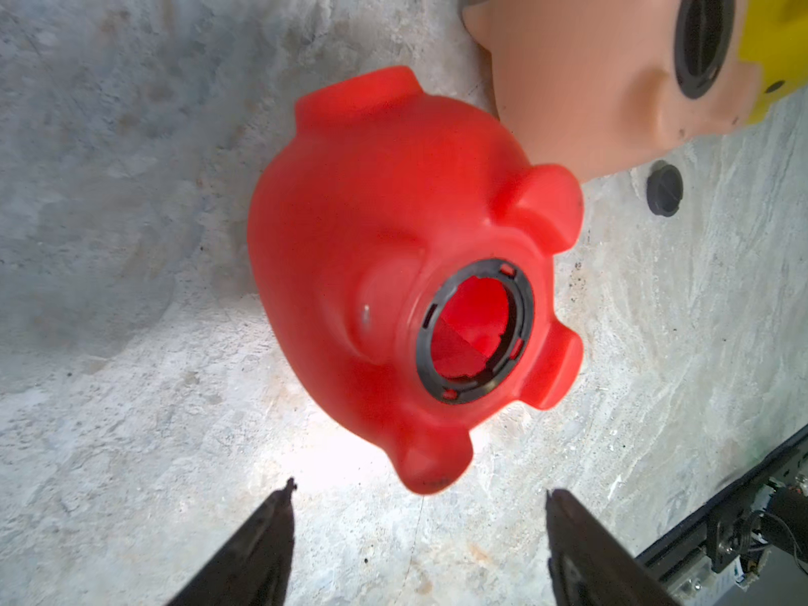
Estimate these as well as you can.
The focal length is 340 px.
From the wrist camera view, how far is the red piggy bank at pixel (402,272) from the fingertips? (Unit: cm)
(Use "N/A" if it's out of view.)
roughly 6.0 cm

